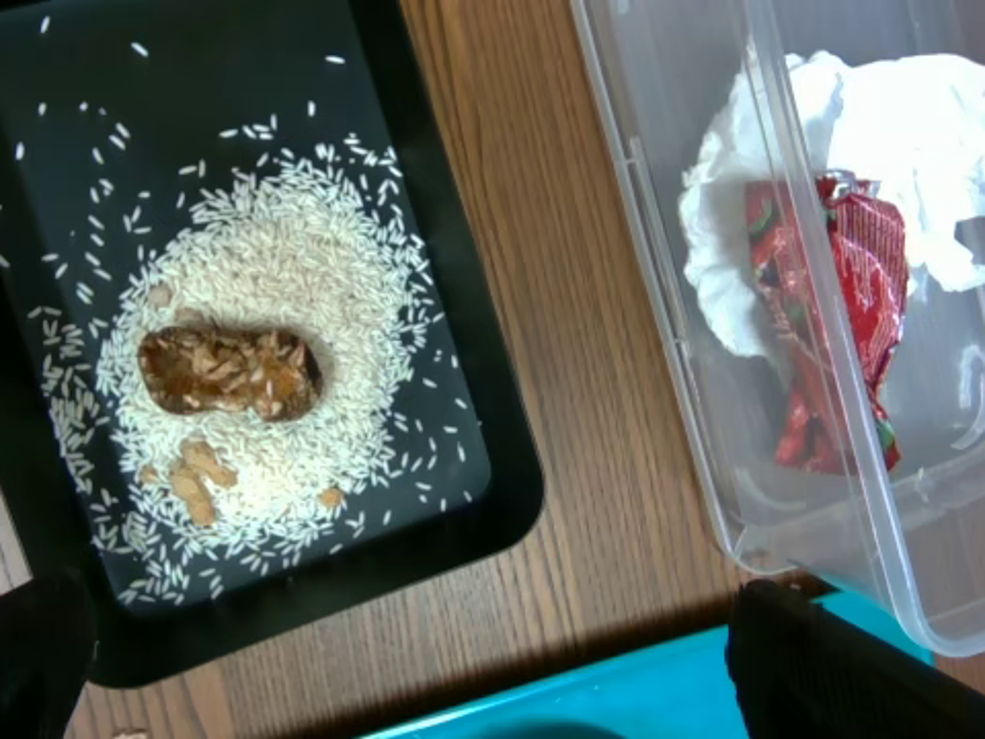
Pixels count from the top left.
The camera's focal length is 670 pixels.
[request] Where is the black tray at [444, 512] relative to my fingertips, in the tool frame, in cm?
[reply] Right: 1.4 centimetres, down: 11.2 centimetres, forward: 16.5 centimetres
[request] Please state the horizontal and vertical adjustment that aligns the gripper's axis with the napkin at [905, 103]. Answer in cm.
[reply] Right: 22.0 centimetres, up: 5.0 centimetres
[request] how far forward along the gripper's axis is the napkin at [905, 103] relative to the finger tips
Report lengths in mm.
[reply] Approx. 248 millimetres
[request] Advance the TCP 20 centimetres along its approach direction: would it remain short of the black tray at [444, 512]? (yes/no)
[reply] No
